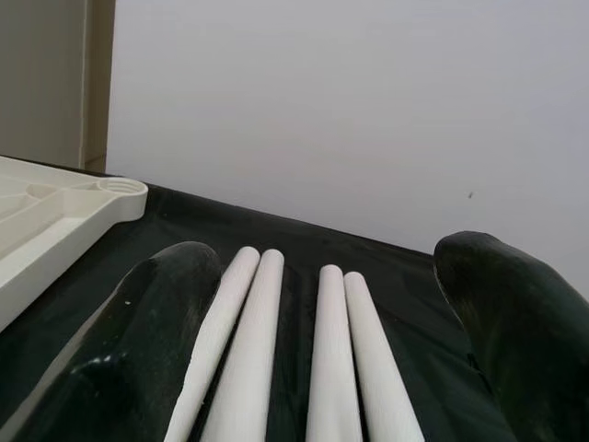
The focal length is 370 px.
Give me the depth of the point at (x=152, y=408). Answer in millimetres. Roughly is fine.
64 mm

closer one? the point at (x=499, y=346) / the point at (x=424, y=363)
The point at (x=499, y=346)

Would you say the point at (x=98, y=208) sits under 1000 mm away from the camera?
Yep

